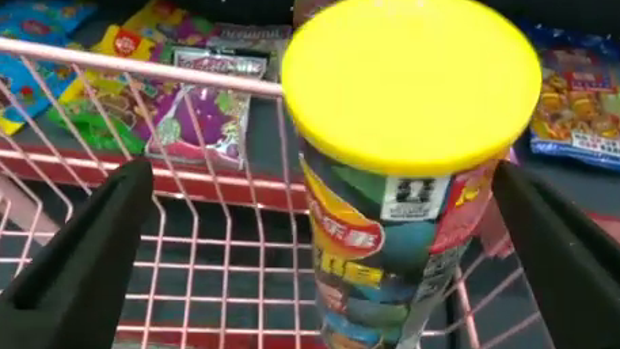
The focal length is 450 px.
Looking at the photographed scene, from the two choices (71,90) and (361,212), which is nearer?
(361,212)

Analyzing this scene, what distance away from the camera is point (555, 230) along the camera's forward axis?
9.2cm

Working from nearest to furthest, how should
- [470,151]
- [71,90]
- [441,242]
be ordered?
1. [470,151]
2. [441,242]
3. [71,90]

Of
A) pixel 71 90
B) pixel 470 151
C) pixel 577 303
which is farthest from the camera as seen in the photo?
pixel 71 90

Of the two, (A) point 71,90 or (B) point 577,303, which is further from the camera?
(A) point 71,90

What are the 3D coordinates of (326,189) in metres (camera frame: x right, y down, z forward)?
(0.005, 0.004, 0.126)

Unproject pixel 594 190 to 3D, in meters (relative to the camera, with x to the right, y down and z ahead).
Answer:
(0.314, 0.018, 0.495)

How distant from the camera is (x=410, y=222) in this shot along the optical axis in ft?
0.406

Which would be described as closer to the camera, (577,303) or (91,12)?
(577,303)

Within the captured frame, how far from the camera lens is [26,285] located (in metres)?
0.079

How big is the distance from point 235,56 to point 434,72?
42.4cm

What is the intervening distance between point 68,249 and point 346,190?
6.8 centimetres

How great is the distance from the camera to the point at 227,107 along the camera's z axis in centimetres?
48.3

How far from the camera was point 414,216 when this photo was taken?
0.122 metres

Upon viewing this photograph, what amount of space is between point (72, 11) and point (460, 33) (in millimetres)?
600

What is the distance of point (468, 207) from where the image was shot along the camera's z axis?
0.423 ft

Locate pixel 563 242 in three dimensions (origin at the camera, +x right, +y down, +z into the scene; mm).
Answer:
(51, 14, 89)

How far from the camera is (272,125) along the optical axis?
0.511 m

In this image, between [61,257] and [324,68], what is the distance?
0.078 meters

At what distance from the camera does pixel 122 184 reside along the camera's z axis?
4.31 inches

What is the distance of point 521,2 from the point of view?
601 mm

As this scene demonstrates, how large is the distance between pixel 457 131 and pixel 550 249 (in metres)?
0.033

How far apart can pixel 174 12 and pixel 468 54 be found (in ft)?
1.798
